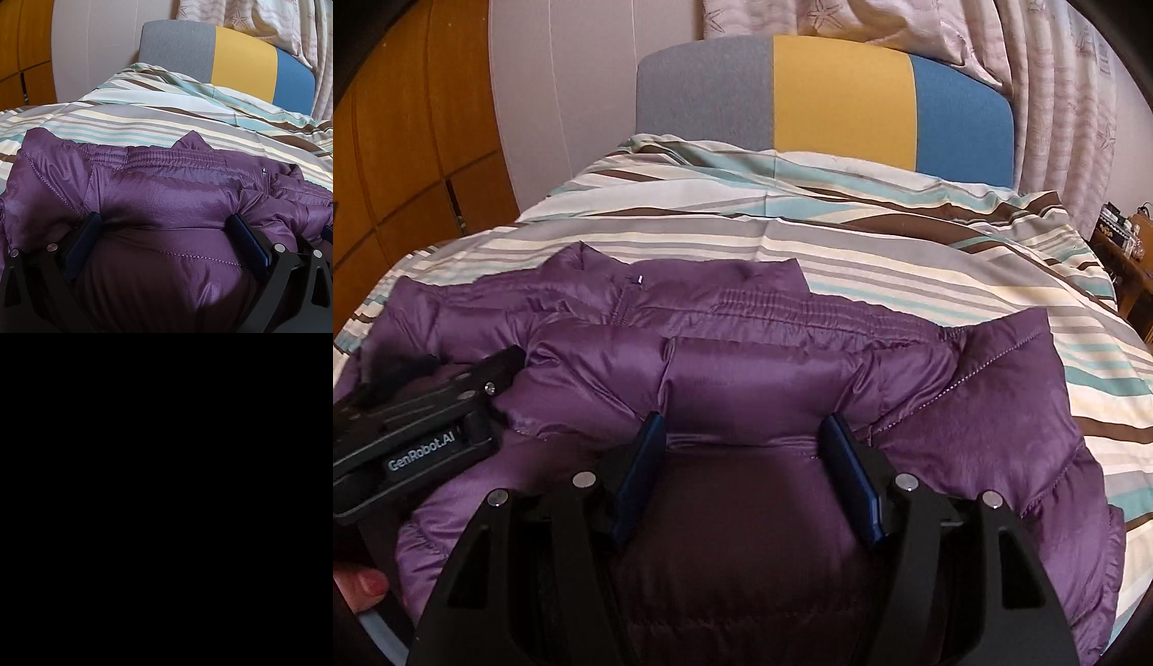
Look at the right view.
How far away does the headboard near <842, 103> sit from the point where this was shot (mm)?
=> 594 mm from the camera.
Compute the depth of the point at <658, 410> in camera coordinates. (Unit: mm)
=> It's roughly 115 mm from the lens.
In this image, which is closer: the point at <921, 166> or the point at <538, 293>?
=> The point at <538, 293>, it seems.
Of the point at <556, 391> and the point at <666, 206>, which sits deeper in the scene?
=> The point at <666, 206>, I'd say.
